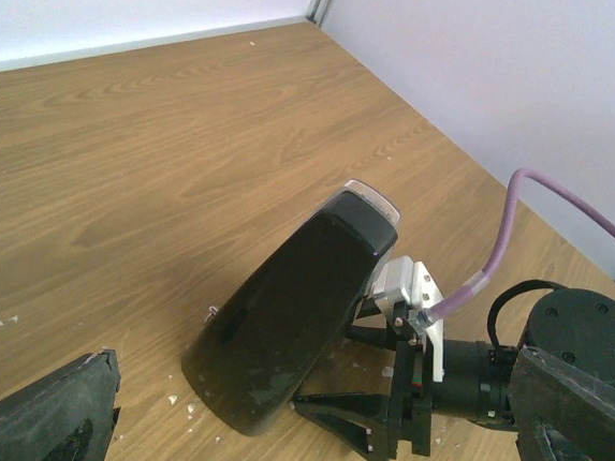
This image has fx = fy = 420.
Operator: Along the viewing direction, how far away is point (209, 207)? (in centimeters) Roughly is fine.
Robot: Around 43 centimeters
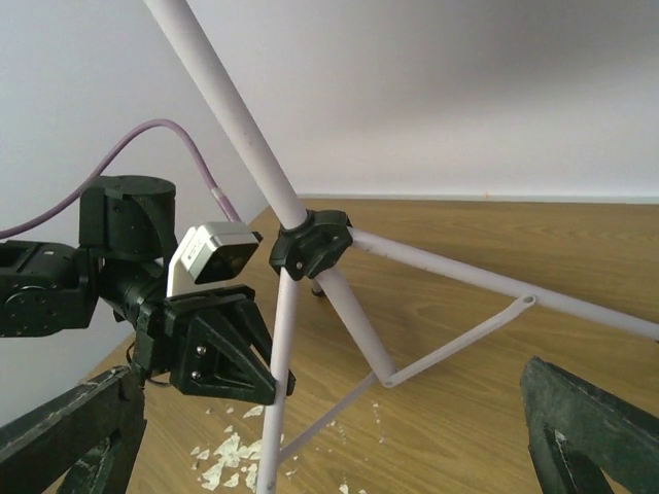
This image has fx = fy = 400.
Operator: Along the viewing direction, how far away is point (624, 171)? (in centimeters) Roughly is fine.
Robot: Around 49 centimeters
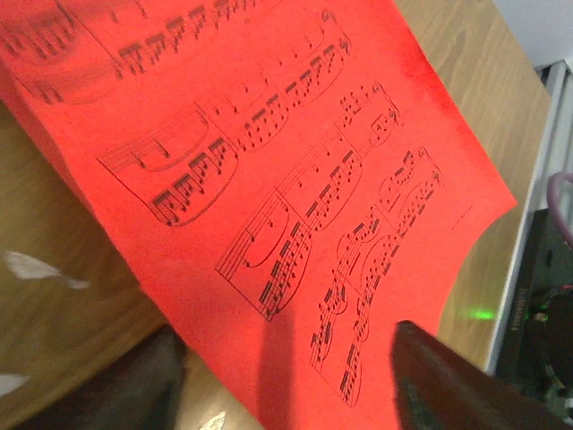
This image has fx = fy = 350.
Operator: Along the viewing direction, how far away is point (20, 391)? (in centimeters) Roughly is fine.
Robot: Around 10 centimeters
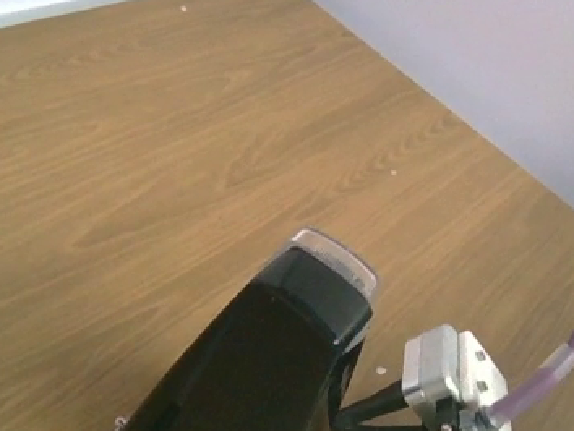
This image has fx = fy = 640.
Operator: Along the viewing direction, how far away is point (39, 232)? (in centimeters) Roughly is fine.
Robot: Around 43 centimeters
